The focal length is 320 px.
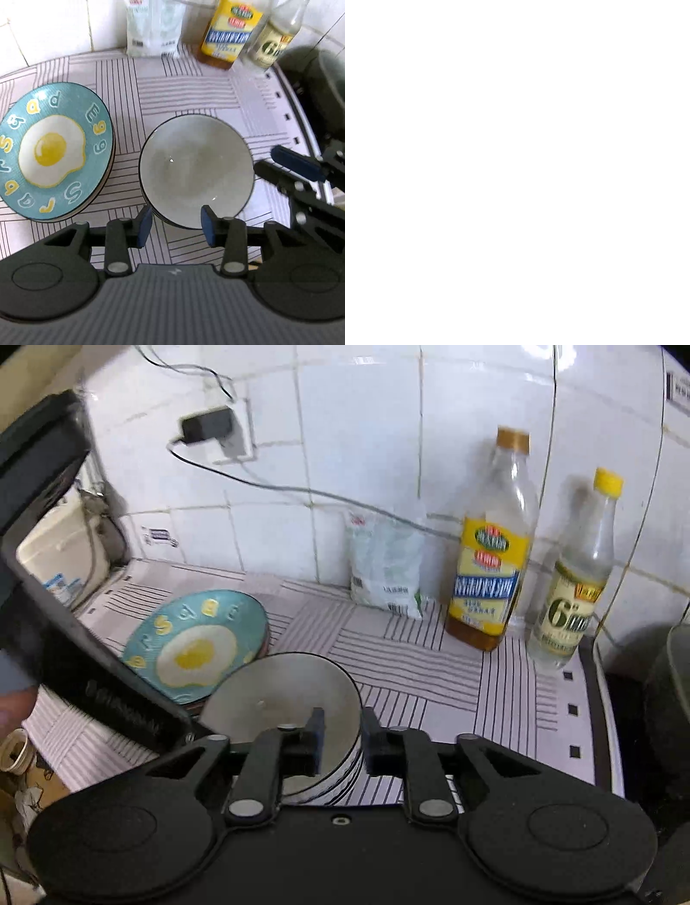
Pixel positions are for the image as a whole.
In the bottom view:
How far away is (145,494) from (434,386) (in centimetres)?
53.8

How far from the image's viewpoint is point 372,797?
25.4 centimetres

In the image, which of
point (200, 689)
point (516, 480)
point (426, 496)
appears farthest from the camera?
point (426, 496)

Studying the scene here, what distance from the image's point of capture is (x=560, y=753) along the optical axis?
26.3 cm

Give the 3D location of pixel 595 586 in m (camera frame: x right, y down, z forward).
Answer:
(0.268, -0.062, 0.253)

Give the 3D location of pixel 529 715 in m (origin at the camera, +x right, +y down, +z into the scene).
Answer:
(0.207, 0.078, 0.301)

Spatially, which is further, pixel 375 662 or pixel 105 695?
pixel 375 662

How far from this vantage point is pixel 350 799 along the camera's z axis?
0.834ft

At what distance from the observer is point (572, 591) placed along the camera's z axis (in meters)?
0.27

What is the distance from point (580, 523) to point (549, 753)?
0.802ft

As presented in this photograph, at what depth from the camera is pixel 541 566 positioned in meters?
0.35

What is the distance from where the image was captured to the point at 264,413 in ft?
1.08

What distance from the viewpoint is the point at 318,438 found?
0.34m

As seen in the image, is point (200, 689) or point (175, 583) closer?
point (200, 689)

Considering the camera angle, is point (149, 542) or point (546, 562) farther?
point (149, 542)

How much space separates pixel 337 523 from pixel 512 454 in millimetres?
256

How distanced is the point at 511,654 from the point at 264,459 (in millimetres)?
425

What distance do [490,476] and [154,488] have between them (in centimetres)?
55.8

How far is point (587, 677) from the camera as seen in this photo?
12.95 inches

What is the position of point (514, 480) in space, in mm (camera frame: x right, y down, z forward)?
(171, -163, 251)

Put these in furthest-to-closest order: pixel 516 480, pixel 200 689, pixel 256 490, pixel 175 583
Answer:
1. pixel 175 583
2. pixel 256 490
3. pixel 200 689
4. pixel 516 480

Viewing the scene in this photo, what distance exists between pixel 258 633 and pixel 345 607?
14.1cm

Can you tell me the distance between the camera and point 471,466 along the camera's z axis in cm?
30.4
